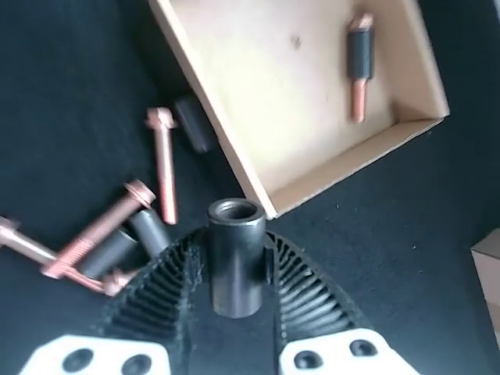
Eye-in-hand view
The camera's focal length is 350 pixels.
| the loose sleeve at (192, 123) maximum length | 4 cm |
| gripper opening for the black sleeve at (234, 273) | 2 cm |
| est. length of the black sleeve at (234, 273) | 4 cm |
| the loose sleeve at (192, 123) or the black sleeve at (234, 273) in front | The black sleeve |
